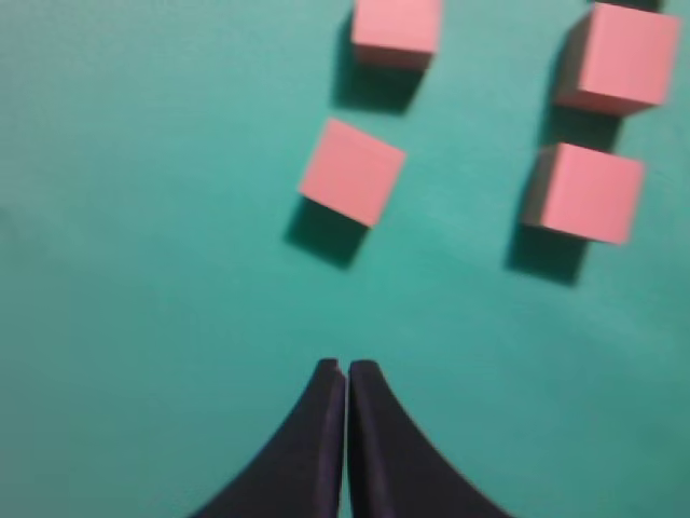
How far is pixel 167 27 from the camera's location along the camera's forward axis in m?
0.22

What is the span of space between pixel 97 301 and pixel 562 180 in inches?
7.71

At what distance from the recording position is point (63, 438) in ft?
0.78

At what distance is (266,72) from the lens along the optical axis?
22.2cm

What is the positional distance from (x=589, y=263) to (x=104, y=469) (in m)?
0.23

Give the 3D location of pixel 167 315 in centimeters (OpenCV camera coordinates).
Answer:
(-7.9, 3.3, 23.3)

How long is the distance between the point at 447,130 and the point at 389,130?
0.02m

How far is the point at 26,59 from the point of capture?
0.22 metres

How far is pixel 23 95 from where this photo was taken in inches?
8.64

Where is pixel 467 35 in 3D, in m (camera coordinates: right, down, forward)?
(0.049, -0.083, 0.216)

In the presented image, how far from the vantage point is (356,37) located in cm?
19.4

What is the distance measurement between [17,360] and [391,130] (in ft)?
0.62

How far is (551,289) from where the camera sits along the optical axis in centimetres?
22.4

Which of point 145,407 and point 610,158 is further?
point 145,407

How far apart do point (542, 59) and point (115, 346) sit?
21.6cm

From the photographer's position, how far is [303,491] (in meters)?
0.07

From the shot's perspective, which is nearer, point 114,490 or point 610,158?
point 610,158

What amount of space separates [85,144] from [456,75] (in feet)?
0.51

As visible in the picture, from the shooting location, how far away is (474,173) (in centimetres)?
22.1

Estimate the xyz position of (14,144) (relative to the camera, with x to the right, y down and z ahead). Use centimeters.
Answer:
(-13.8, -4.0, 22.2)
